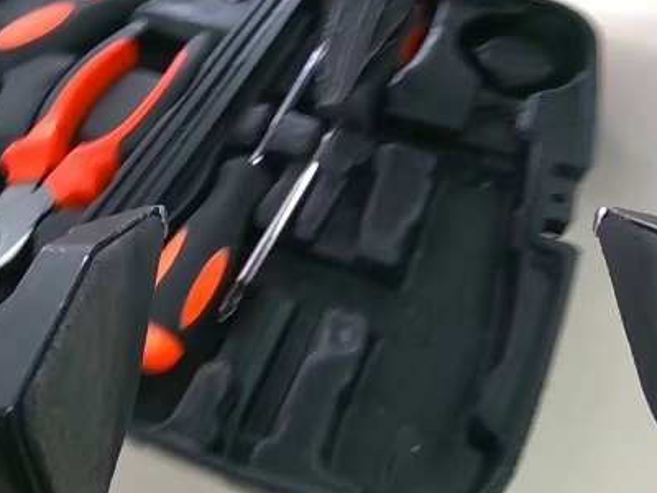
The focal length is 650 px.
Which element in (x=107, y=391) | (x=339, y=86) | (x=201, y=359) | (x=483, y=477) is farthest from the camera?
(x=339, y=86)

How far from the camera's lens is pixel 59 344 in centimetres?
6.6

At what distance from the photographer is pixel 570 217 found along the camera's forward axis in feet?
0.719

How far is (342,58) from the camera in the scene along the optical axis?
9.86 inches

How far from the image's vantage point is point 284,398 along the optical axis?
0.189m

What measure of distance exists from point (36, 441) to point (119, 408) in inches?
0.85

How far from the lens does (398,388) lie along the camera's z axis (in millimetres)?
207

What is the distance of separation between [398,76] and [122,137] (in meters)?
0.114

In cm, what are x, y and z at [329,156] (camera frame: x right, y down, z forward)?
(0.0, -3.4, 24.2)

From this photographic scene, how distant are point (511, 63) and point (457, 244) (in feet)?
0.321

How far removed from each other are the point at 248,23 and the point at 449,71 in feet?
0.299

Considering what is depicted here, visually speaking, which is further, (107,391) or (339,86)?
(339,86)

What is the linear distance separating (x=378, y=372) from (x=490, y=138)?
11.0 cm

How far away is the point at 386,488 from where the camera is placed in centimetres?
17.8

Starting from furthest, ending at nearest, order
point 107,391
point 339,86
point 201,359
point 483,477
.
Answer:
1. point 339,86
2. point 201,359
3. point 483,477
4. point 107,391

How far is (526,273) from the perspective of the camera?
209 millimetres

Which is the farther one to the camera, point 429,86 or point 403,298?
point 429,86

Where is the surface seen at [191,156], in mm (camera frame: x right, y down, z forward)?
(-50, -33, 237)

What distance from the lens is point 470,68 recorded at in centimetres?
27.3

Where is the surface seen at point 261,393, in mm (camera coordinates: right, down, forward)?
(-20, 43, 194)

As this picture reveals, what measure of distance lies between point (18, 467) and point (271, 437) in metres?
0.122

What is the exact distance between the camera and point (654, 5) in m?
0.338

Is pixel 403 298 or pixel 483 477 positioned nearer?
pixel 483 477
